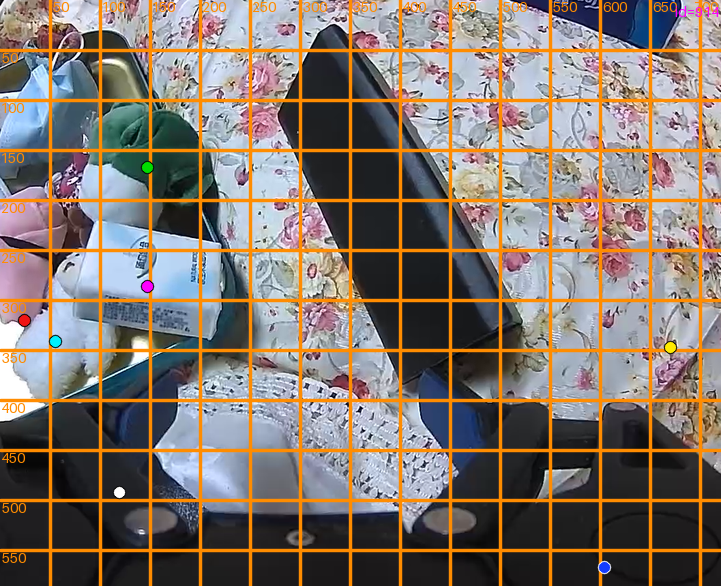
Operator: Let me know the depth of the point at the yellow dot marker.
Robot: 235 millimetres.
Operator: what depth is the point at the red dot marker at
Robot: 257 millimetres.
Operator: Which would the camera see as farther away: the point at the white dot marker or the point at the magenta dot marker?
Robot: The point at the magenta dot marker.
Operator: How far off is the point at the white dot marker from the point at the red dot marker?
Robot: 259 millimetres.
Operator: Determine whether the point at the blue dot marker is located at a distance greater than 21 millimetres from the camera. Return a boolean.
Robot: True
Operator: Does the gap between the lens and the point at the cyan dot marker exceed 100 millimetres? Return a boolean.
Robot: True
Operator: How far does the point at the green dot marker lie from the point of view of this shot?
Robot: 252 millimetres.
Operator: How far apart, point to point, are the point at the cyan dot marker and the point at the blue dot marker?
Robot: 290 millimetres.
